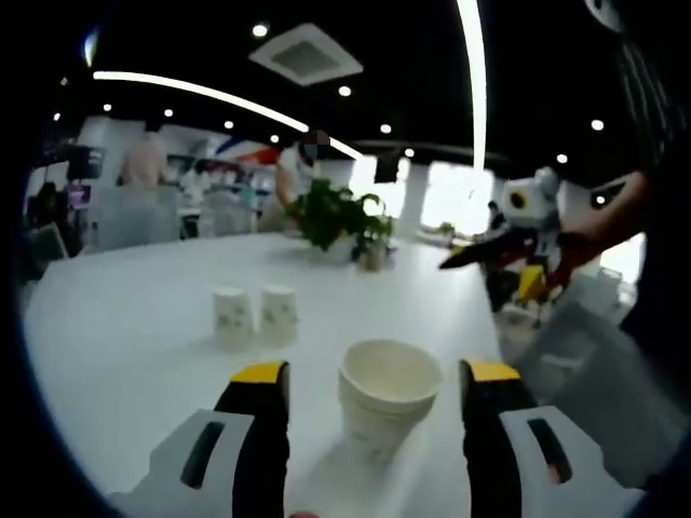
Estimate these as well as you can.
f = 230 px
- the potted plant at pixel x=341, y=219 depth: 0.75 meters.
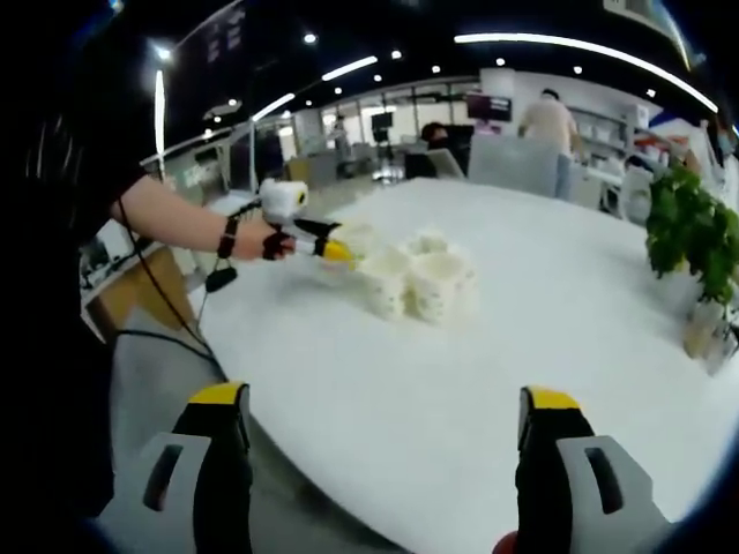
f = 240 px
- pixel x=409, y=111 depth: 4.47 meters.
